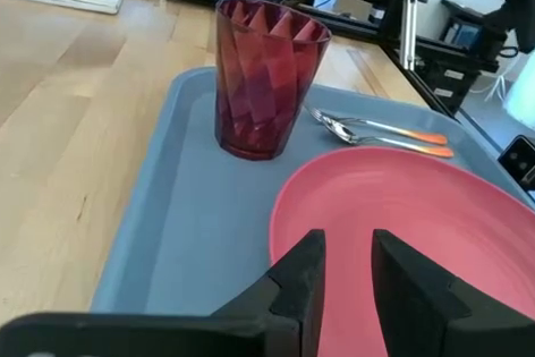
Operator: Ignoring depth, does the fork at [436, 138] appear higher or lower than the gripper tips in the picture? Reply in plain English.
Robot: The fork at [436, 138] is higher in the picture.
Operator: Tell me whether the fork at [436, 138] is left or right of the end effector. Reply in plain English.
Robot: The lateral correction needed for the fork at [436, 138] is to the right.
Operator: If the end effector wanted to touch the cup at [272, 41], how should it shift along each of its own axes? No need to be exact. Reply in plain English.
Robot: In the tool frame, the cup is offset from the fingertips by 4 cm left, 6 cm up and 18 cm forward.
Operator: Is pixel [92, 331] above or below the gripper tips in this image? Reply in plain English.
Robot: In the image, pixel [92, 331] is below the gripper tips.
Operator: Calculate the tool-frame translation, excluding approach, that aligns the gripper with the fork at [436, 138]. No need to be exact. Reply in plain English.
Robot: To line the gripper up with the fork at [436, 138] in its own frame, it should move 14 cm right and 5 cm down.
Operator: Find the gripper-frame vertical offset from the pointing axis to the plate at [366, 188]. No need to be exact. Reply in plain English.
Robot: The up/down move of the end effector in its own frame that lines it up with the plate at [366, 188] is 6 cm down.
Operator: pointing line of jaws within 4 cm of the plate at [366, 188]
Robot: No.
